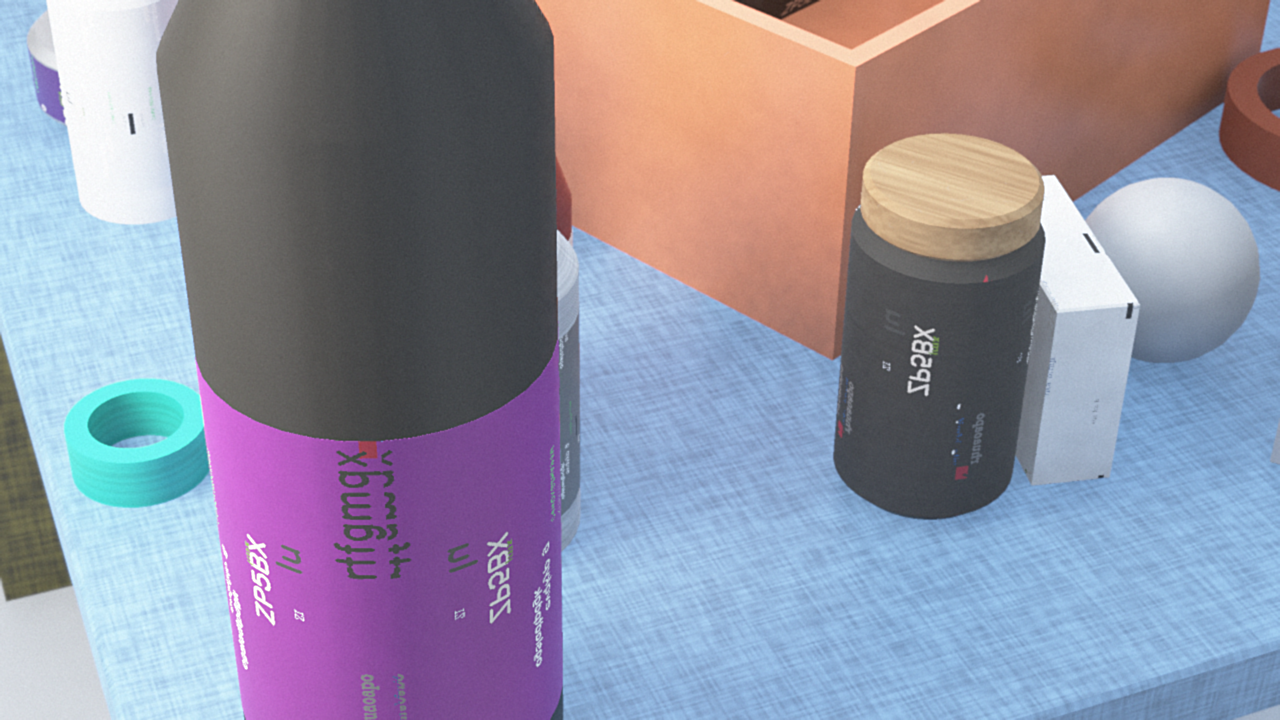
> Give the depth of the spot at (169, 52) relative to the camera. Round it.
Around 0.46 m
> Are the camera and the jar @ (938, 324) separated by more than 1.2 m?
No
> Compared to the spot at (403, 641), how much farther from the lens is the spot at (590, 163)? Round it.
Around 0.31 m
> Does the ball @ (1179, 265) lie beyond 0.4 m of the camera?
Yes
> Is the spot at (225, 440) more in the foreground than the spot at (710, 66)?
Yes
